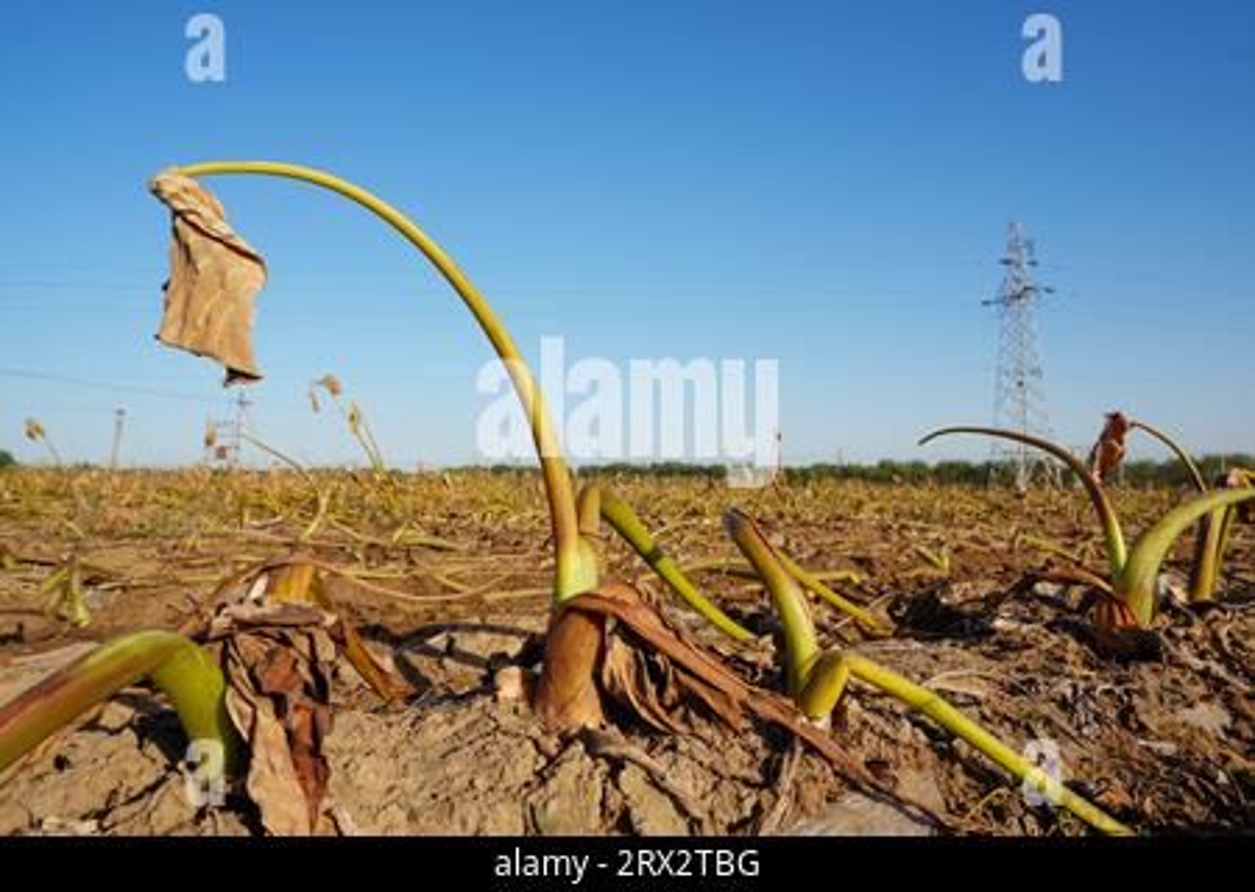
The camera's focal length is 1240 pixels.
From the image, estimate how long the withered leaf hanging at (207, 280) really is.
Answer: Maybe 5.9 in.
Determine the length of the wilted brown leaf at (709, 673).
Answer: around 10.7 in
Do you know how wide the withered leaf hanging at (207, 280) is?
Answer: Probably around 2.7 in.
